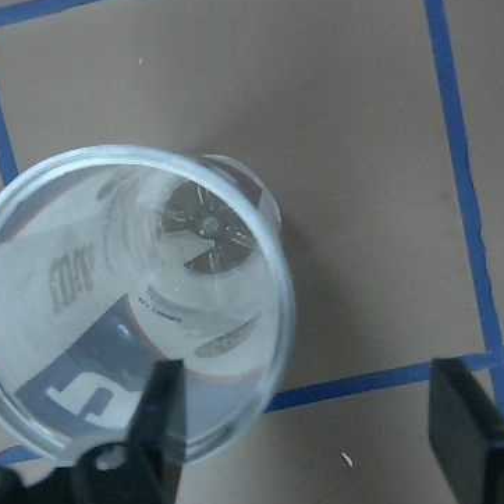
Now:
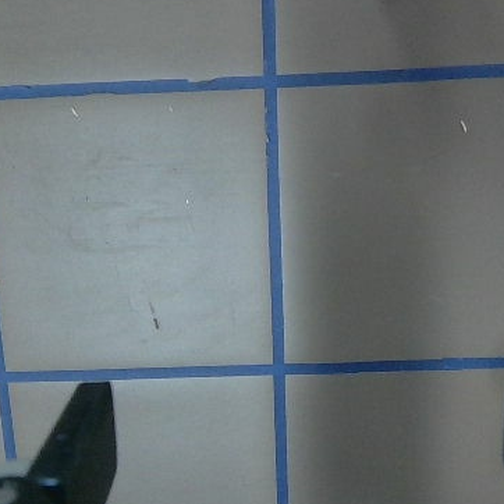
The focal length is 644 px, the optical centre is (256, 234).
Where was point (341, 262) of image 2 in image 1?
out of view
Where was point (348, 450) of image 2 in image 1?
out of view
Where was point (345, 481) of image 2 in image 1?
out of view
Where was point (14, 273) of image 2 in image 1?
out of view
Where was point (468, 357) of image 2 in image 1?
out of view
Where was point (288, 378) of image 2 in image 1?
out of view
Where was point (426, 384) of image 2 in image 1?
out of view
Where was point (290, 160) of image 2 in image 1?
hidden
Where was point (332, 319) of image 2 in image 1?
out of view
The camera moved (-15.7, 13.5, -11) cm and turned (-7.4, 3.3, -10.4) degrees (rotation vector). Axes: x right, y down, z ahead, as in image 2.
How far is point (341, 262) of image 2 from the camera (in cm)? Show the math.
Match in image 1: out of view, so can't triangulate
Depth ≈ 51.7 cm
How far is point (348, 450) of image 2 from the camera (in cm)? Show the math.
Match in image 1: out of view, so can't triangulate
Depth ≈ 53.4 cm
